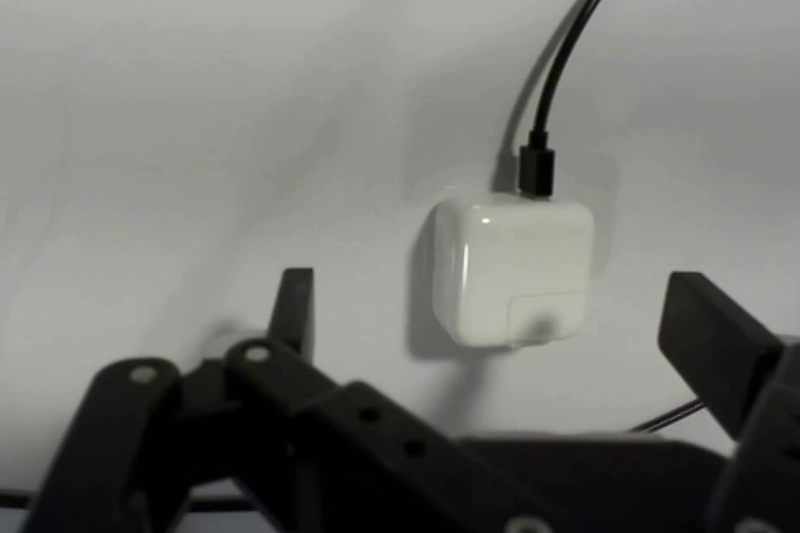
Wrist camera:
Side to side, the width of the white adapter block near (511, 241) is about 5.0 cm.
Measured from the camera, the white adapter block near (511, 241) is 20.0 cm away.
